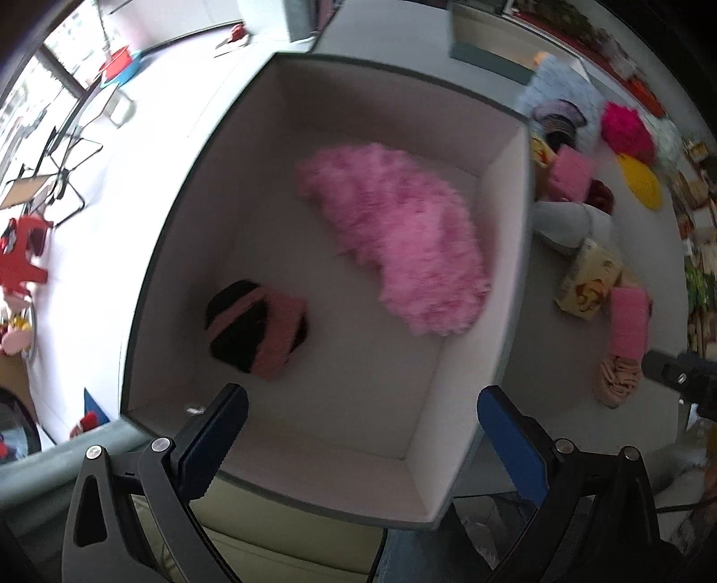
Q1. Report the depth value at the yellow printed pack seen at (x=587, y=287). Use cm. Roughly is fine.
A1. Estimated at 18 cm.

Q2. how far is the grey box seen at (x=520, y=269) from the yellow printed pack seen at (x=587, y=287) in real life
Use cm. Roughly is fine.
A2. My estimate is 13 cm.

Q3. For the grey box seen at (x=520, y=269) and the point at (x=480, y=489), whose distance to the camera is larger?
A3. The point at (x=480, y=489) is the farther one.

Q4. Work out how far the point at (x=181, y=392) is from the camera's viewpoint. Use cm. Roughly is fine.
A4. Roughly 17 cm.

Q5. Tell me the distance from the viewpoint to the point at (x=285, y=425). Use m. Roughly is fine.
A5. About 0.20 m.

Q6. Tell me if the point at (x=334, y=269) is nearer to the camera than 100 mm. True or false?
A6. false

